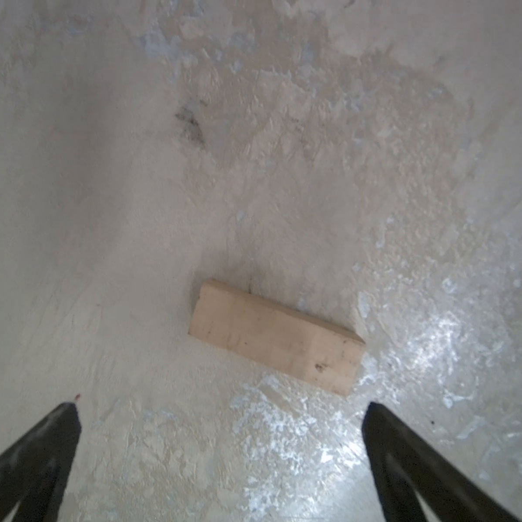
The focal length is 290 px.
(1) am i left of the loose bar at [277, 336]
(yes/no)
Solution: yes
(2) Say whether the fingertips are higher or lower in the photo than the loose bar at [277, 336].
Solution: lower
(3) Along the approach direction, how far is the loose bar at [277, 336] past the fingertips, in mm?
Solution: 40
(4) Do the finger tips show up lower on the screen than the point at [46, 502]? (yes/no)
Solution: no
